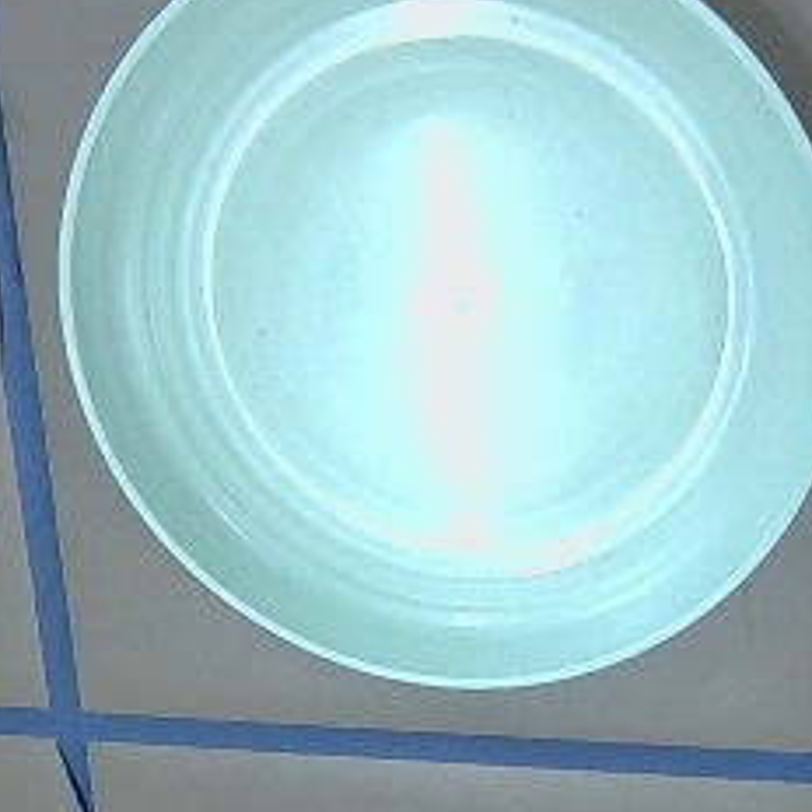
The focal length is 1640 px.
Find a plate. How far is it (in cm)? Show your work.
Pixel: (456, 260)
Edge pixels: (168, 6), (739, 578)
Span in the image = √((739 - 168)² + (578 - 6)²) = 808 px
True span ≈ 19.6 cm
Distance = focal length · true span / span in the image = 1640 · 19.6 / 808 = 39.8 cm
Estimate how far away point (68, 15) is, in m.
0.41
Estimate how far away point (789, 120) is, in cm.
37.4
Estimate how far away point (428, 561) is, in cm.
44.0
